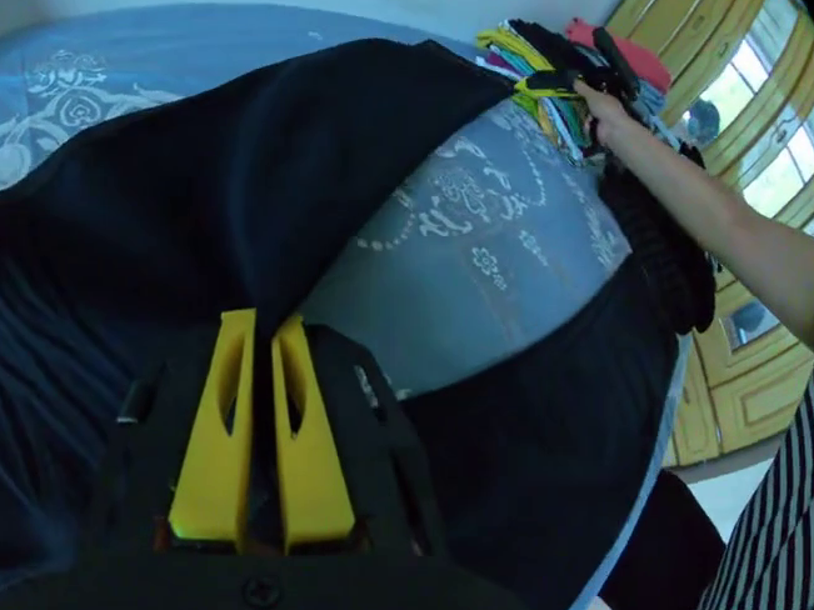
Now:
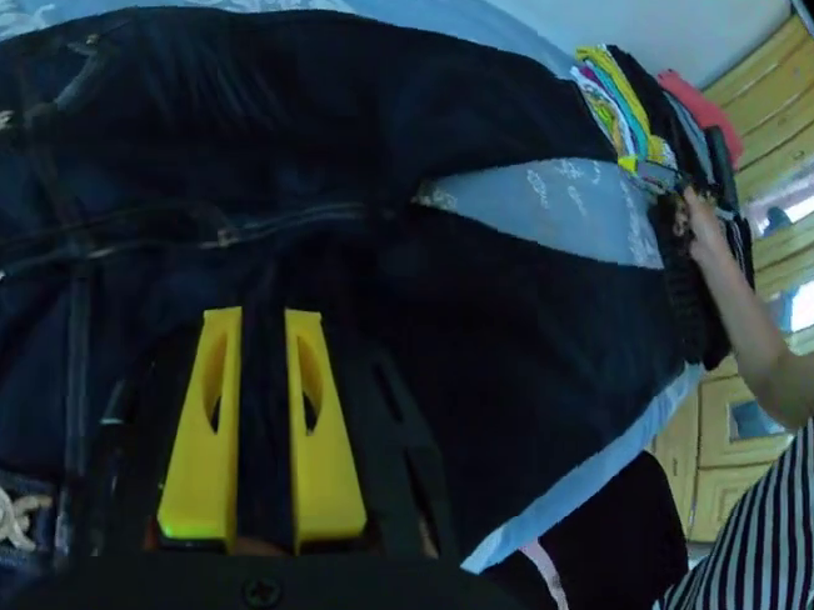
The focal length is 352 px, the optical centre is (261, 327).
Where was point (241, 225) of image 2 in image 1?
hidden
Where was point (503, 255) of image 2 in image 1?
[461, 419]
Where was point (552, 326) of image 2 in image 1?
[535, 462]
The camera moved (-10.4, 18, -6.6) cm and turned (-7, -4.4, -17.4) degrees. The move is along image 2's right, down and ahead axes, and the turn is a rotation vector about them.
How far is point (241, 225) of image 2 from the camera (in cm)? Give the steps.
Same point in image 1: hidden, so can't triangulate
Depth ≈ 25.5 cm
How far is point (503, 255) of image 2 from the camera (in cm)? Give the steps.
Same point in image 1: (461, 419)
Lens distortion: too large to triangulate
Depth ≈ 33.6 cm
